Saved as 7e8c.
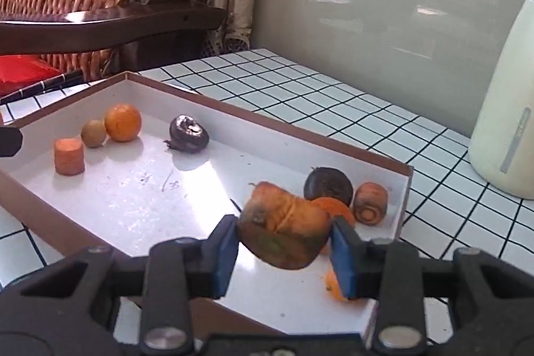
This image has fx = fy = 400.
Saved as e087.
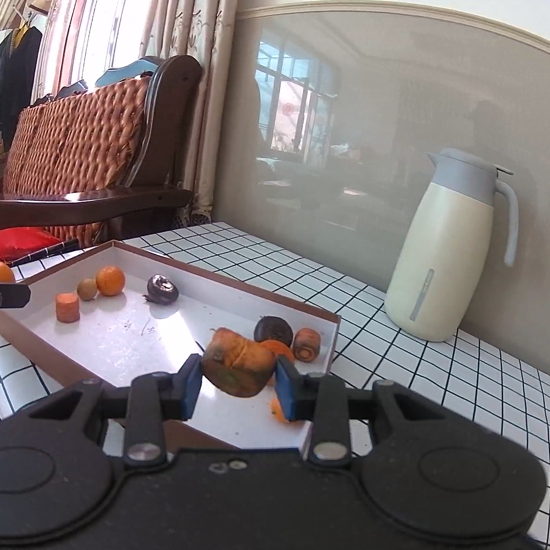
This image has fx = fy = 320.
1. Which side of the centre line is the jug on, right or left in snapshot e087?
Right
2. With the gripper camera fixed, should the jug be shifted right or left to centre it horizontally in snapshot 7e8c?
Left
